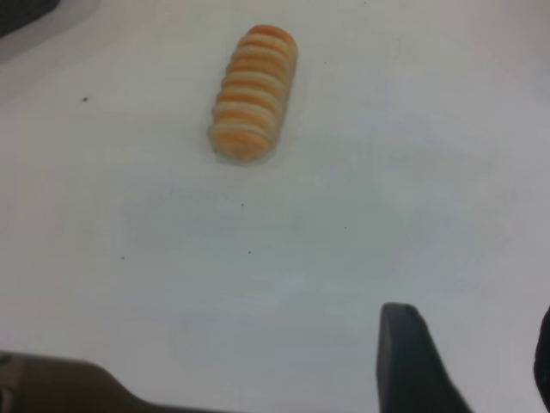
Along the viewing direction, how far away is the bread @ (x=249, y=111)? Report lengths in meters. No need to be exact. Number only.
0.46
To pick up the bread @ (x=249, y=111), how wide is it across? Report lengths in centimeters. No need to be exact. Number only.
6
